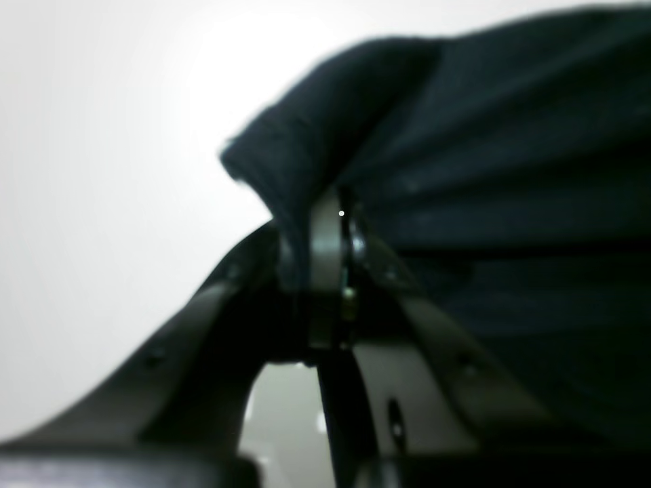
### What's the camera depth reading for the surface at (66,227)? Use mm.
266 mm from the camera.

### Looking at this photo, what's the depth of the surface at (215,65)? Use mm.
Estimated at 254 mm.

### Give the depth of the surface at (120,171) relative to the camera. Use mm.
It's roughly 259 mm from the lens.

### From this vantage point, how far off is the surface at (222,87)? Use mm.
Close to 252 mm.

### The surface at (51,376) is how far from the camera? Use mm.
It's about 259 mm away.

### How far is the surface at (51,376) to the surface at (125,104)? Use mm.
roughly 203 mm

